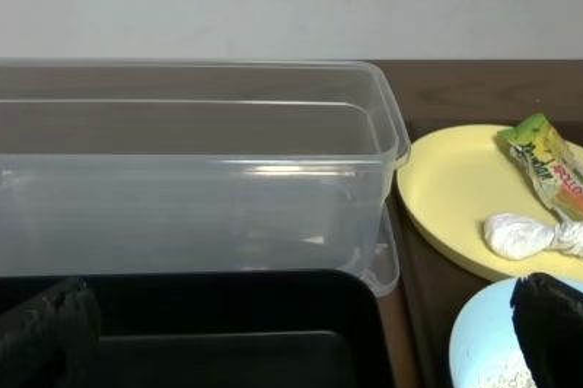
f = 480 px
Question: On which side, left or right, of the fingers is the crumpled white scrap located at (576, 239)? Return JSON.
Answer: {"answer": "right"}

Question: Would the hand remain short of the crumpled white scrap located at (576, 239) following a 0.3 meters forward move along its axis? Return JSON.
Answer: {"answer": false}

